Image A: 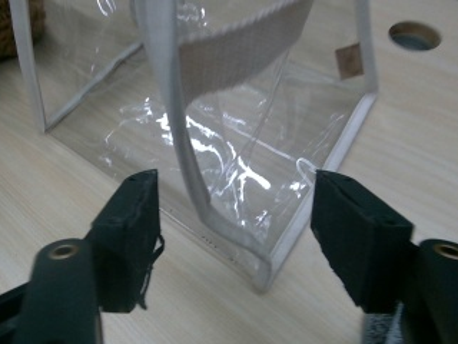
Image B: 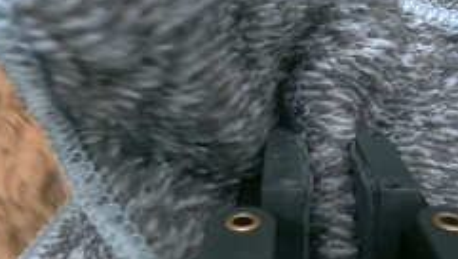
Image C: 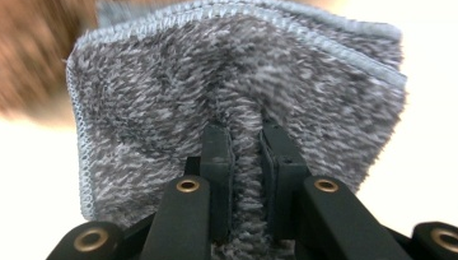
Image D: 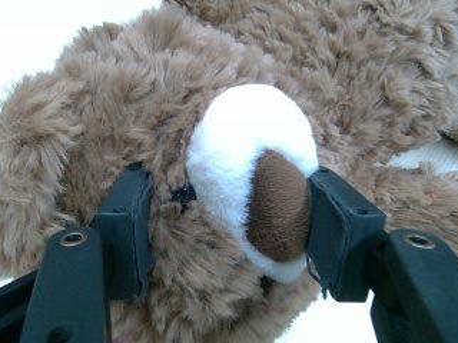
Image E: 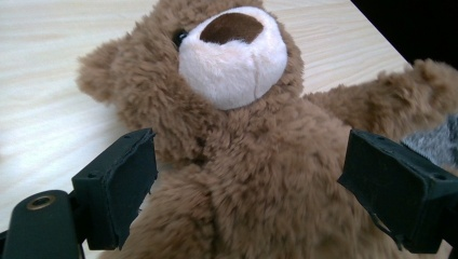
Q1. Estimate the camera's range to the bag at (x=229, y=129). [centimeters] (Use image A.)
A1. 27.8 cm.

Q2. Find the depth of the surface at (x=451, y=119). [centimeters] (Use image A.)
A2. 27.6 cm.

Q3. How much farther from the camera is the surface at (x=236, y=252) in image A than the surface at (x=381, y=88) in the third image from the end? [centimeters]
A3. 11.9 cm.

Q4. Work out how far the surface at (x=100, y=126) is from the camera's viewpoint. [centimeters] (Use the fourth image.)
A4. 10.5 cm.

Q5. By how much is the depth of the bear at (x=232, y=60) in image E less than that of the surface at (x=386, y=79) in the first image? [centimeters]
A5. 15.2 cm.

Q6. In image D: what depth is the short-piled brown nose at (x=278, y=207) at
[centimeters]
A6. 9.4 cm.

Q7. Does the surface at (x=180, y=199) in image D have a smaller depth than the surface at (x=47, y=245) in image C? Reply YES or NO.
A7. YES.

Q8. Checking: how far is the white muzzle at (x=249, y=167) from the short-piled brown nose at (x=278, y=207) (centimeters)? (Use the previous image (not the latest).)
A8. 1.5 cm.

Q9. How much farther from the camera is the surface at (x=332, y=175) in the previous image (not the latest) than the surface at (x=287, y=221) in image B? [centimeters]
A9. 2.6 cm.

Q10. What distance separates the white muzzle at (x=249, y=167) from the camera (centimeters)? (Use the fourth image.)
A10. 9.5 cm.

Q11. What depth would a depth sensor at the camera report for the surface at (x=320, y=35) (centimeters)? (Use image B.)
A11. 9.4 cm.

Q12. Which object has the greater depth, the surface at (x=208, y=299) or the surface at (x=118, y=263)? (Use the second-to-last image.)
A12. The surface at (x=208, y=299).

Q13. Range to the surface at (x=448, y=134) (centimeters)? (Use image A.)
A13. 26.8 cm.

